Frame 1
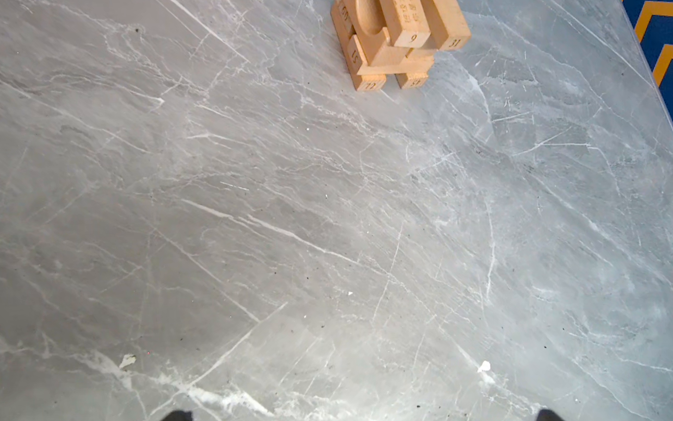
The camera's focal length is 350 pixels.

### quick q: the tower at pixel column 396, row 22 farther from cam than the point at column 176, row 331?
Yep.

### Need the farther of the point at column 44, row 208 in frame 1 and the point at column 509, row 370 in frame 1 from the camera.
The point at column 509, row 370 in frame 1.

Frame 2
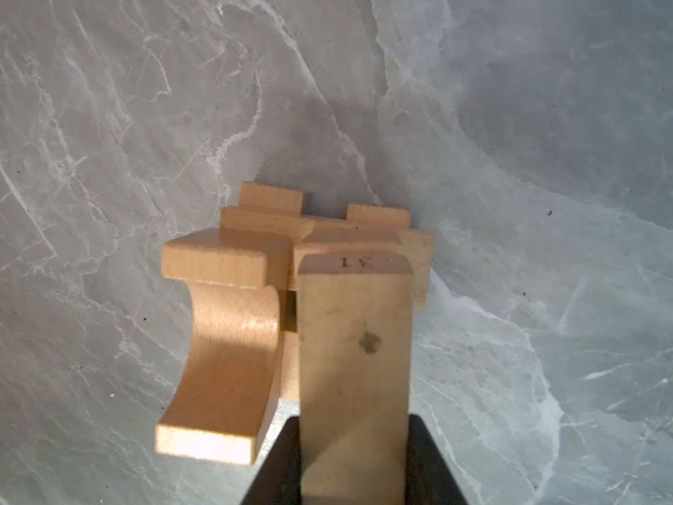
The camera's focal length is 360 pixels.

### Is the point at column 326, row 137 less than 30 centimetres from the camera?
Yep.

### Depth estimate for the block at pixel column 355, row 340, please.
8.1 centimetres.

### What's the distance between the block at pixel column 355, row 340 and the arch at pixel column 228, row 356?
5.9 centimetres.

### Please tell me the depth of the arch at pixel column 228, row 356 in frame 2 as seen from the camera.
12.3 centimetres.

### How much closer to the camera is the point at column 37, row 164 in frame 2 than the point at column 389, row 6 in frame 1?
9.2 centimetres.

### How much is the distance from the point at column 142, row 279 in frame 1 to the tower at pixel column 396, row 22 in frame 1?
22.6 centimetres.

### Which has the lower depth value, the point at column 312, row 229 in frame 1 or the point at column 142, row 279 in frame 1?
The point at column 142, row 279 in frame 1.

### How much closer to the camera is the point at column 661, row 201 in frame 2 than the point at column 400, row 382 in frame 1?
10.4 centimetres.

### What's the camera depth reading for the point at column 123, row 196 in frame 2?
16.1 centimetres.

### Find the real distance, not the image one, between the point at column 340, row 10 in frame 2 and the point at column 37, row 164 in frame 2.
14.5 centimetres.

